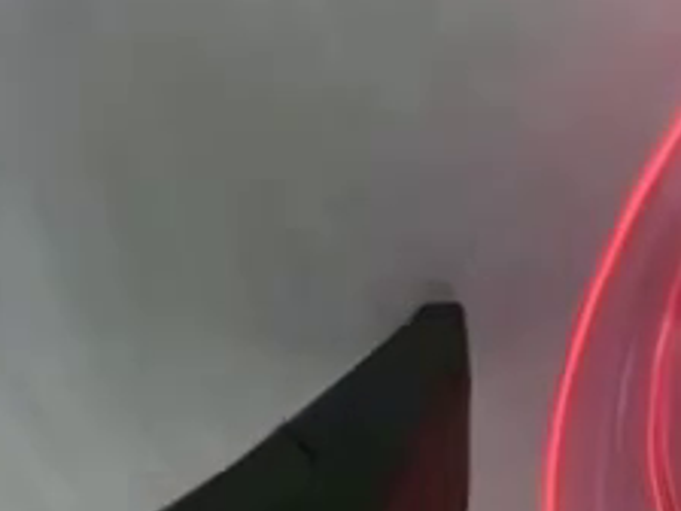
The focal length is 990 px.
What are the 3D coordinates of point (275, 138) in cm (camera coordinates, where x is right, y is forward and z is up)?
(-0.6, 9.5, 1.1)

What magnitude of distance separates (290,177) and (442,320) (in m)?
0.02

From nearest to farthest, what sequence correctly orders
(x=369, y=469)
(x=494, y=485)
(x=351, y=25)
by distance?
(x=369, y=469), (x=351, y=25), (x=494, y=485)

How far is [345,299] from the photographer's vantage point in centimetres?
10.3

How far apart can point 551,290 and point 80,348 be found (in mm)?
47

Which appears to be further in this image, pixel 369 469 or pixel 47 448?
pixel 47 448

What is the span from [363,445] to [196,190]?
0.111ft

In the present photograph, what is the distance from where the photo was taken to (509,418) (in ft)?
0.36

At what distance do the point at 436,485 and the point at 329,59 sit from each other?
0.04 meters

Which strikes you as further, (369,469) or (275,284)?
(275,284)

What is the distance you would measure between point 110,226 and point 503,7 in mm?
42

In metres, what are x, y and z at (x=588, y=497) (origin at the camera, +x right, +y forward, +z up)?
(0.030, 0.116, -0.029)

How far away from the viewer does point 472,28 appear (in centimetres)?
9.2

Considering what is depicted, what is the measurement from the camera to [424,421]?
7.7 centimetres

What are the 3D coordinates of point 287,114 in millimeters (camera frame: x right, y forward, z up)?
(-5, 94, 13)

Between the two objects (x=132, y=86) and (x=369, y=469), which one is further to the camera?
(x=132, y=86)

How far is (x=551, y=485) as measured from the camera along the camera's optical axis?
0.376 ft

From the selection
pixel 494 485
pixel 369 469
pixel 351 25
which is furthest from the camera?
pixel 494 485

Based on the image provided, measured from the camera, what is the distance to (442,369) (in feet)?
0.29

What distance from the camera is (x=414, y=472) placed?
7.2 centimetres

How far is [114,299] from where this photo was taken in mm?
100

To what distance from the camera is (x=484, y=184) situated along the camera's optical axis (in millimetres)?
99
